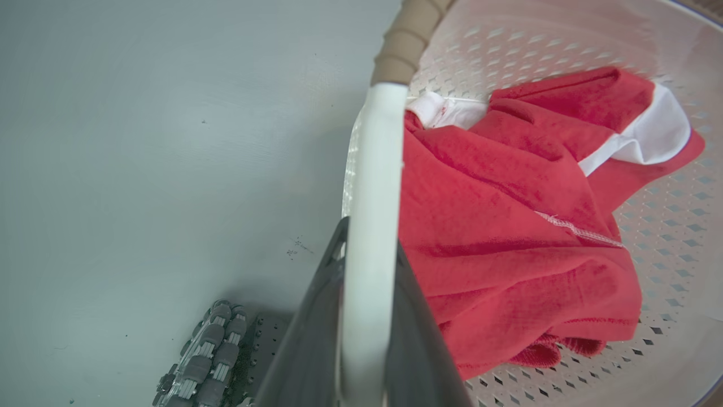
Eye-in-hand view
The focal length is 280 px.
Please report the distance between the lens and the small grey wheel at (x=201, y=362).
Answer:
around 279 mm
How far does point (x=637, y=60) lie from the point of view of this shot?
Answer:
around 158 mm
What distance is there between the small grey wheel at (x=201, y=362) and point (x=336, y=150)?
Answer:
around 291 mm
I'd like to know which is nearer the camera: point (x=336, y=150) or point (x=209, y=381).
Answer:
point (x=209, y=381)
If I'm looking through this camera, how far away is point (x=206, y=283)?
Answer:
around 377 mm
